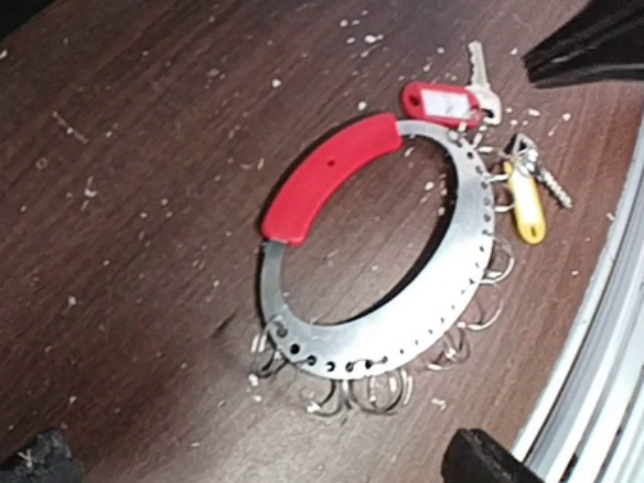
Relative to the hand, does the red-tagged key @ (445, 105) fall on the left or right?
Right.

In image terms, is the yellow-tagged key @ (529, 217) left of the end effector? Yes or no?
No.

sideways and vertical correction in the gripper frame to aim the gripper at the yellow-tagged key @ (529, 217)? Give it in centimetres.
Right 13.6 cm, down 2.3 cm.

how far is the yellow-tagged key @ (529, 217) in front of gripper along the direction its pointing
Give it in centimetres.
Approx. 15.2 cm.

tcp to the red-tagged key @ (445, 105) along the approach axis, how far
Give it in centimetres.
Approx. 17.8 cm.

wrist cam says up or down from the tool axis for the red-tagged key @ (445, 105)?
Up.

